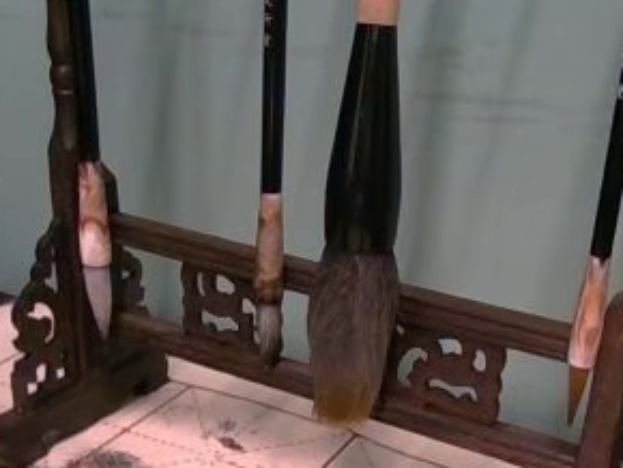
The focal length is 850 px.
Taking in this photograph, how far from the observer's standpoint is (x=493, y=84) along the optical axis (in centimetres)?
37.6

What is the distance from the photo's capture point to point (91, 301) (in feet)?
1.26

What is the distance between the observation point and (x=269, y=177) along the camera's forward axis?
0.30 meters

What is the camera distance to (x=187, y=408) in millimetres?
417

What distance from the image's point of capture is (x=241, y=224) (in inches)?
18.16

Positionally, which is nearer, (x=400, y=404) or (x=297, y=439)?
(x=400, y=404)

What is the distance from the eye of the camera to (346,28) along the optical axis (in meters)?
0.40

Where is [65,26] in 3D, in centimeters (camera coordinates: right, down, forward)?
(-8.9, -7.5, 32.7)

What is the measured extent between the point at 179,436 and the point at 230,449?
27mm

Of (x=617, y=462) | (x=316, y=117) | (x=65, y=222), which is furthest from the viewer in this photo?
(x=316, y=117)

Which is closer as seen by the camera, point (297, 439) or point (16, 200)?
point (297, 439)

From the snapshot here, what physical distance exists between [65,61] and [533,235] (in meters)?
0.21

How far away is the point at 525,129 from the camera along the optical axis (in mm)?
374

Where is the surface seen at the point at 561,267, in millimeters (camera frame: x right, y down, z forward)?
(115, 15, 382)

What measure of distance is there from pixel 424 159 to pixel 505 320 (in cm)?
13.3

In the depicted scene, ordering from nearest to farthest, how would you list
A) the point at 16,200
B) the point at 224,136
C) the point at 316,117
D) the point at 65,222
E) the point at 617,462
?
the point at 617,462
the point at 65,222
the point at 316,117
the point at 224,136
the point at 16,200

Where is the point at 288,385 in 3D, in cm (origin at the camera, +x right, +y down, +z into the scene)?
(-0.9, 6.1, 33.9)

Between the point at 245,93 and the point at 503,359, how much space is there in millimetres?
210

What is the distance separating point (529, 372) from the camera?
396mm

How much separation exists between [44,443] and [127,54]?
0.21 metres

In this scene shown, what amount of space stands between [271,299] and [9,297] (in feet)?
0.90

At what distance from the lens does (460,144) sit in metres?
0.39

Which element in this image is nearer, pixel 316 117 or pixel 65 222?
pixel 65 222
